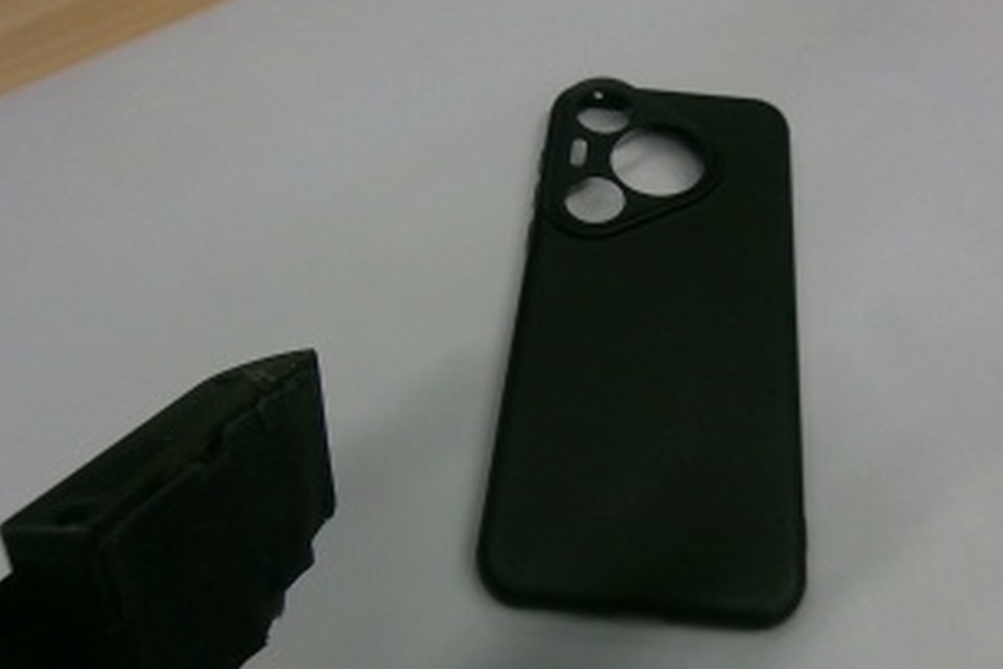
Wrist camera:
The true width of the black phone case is 75 millimeters.
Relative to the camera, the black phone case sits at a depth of 175 millimeters.
